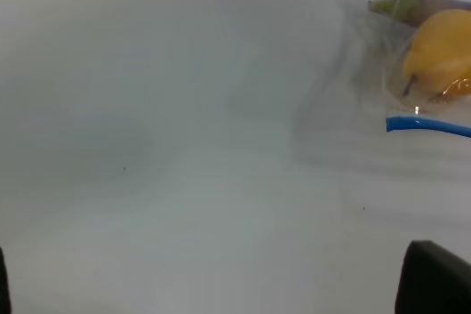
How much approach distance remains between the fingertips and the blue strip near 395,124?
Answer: The blue strip near 395,124 is 33.5 centimetres ahead.
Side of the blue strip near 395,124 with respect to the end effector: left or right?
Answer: I'm going with right.
